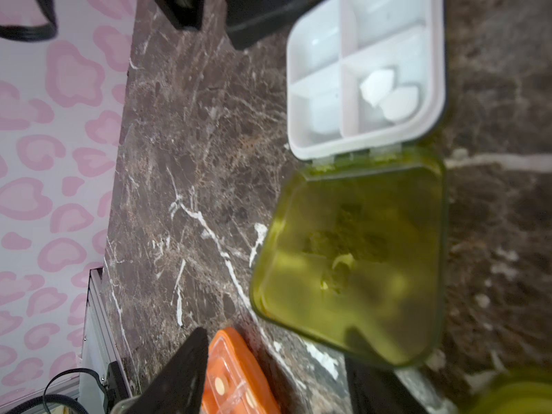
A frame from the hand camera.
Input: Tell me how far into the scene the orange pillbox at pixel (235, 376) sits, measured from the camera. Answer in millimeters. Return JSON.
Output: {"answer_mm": 151}
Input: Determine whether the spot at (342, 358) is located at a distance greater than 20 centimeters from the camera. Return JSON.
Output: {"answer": false}
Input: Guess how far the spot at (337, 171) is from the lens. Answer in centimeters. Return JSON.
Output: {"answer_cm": 11}
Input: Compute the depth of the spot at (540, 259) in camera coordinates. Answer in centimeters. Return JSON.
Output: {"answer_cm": 7}
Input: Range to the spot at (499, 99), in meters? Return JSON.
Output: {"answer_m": 0.08}
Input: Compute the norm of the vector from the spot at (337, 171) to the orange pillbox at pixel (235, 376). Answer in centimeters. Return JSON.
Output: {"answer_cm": 14}
